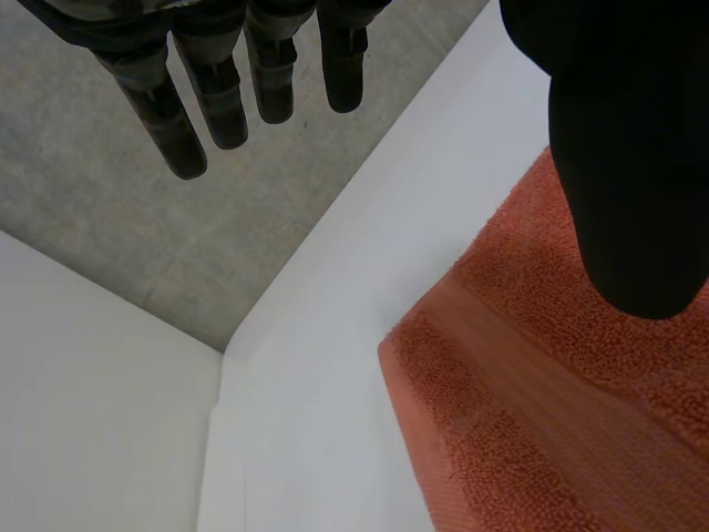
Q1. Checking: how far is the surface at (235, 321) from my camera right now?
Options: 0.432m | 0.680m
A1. 0.680m

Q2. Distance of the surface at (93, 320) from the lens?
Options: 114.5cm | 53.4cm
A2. 53.4cm

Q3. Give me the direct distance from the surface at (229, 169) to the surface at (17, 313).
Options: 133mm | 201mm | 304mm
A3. 304mm

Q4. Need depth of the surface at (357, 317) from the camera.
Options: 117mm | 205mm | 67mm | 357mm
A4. 357mm

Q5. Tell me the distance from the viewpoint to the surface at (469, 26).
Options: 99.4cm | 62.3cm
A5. 62.3cm

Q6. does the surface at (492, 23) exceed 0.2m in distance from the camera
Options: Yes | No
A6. Yes

